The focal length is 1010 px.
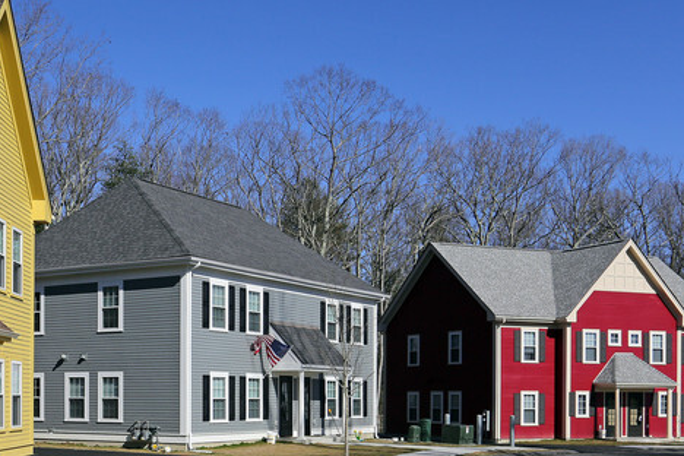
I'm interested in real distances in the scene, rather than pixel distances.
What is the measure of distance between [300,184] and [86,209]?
2648cm

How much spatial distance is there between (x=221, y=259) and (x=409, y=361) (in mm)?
18781

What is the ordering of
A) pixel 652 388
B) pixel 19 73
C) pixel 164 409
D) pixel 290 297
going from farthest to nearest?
1. pixel 652 388
2. pixel 290 297
3. pixel 164 409
4. pixel 19 73

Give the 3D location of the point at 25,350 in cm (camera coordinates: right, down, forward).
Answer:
(-805, 310, 2527)

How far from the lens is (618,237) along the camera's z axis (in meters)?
73.3

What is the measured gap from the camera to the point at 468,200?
7029cm

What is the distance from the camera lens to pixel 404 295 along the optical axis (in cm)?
5238

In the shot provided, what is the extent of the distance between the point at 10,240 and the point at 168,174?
42.5 m

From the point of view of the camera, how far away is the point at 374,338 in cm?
4631

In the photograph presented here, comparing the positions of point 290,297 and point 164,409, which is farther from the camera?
point 290,297

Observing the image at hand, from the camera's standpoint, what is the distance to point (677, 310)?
50.3 metres

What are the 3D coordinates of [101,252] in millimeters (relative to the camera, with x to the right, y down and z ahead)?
(-8728, 874, 36228)

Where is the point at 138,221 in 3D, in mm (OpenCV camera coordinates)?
(-7567, -245, 37104)

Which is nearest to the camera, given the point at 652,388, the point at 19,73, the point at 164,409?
the point at 19,73

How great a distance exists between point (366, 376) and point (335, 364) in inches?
208

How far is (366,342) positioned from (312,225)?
1982cm

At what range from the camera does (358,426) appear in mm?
44280

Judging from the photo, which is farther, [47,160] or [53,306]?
[47,160]

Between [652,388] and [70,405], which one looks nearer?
[70,405]

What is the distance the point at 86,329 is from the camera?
1417 inches

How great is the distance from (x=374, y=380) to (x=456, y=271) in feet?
22.0

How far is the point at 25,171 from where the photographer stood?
83.4ft

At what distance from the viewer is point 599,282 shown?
48.5m
